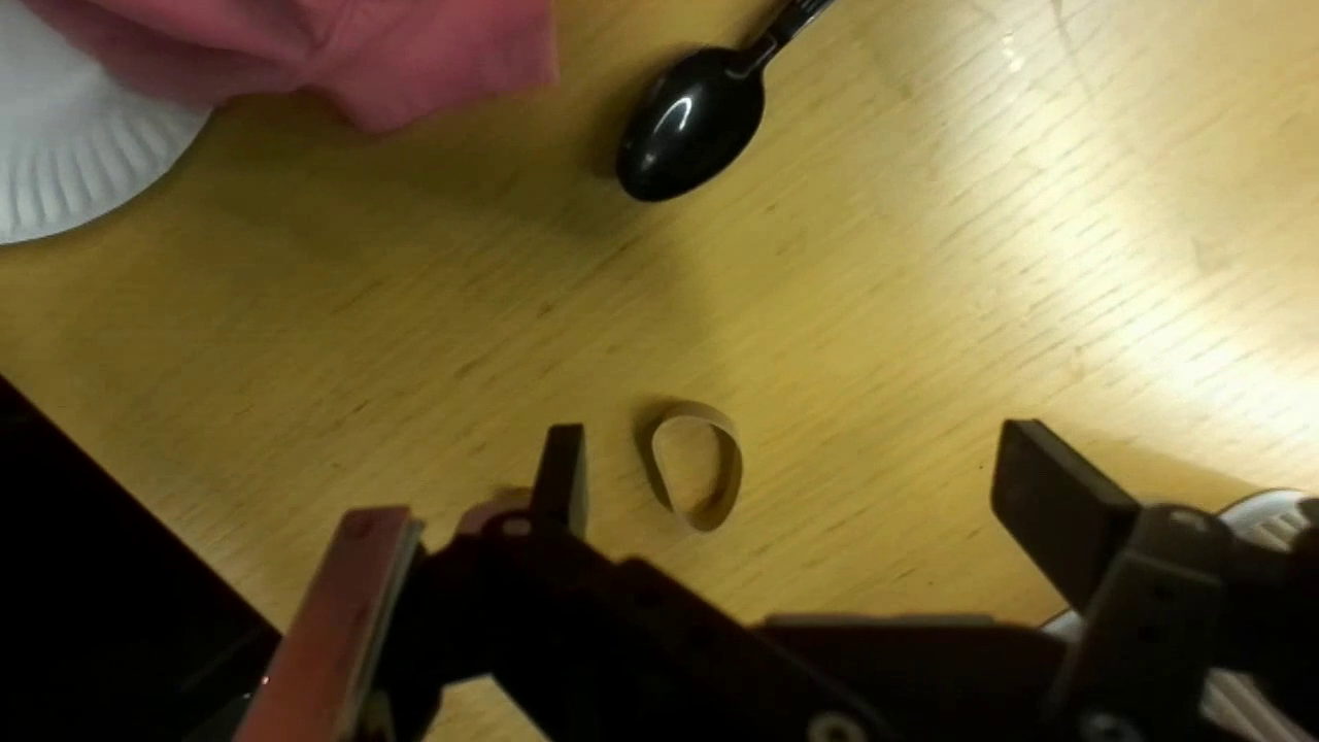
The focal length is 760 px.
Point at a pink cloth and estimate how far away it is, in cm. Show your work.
Location: (405, 58)
Edge pixels: (106, 65), (556, 65)
Apparent span = 556 - 106 = 450 px
True span ~ 14.3 cm
Depth = focal length * true span / apparent span = 760 * 14.3 / 450 = 24.2 cm
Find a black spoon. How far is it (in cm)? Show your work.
Location: (694, 125)
Edge pixels: (680, 61), (761, 118)
Apparent span = sqrt((761 - 680)**2 + (118 - 61)**2) = 99 px
True span ~ 3.1 cm
Depth = focal length * true span / apparent span = 760 * 3.1 / 99 = 23.8 cm
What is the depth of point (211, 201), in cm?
26.9
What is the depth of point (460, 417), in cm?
29.0
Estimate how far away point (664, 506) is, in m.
0.298
